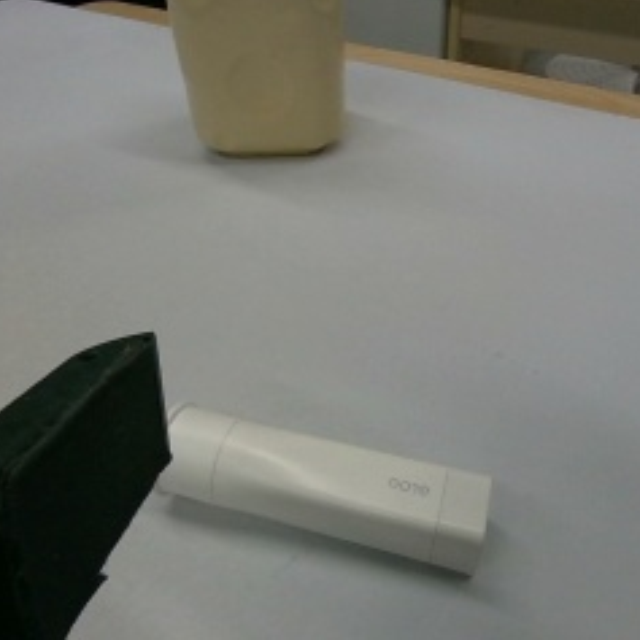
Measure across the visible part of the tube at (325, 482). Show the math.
Actual span: about 2.3 cm
Edges: (313, 531), (335, 442)
Span in the image = sqrt((335 - 313)^2 + (531 - 442)^2) = 92 px
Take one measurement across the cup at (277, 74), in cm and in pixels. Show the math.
Actual span: about 7.9 cm
Edges: (182, 74), (341, 74)
Span in the image = 341 - 182 = 159 px
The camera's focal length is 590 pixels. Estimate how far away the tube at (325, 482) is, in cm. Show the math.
Depth = focal length * actual span / span in the image = 590 * 2.3 / 92 = 14.8 cm
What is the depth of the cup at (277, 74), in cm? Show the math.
Depth = focal length * actual span / span in the image = 590 * 7.9 / 159 = 29.3 cm
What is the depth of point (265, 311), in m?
0.227
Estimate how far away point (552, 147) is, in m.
0.331
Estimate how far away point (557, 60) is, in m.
1.778
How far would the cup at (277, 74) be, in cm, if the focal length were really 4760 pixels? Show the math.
Depth = focal length * actual span / span in the image = 4760 * 7.9 / 159 = 236.5 cm
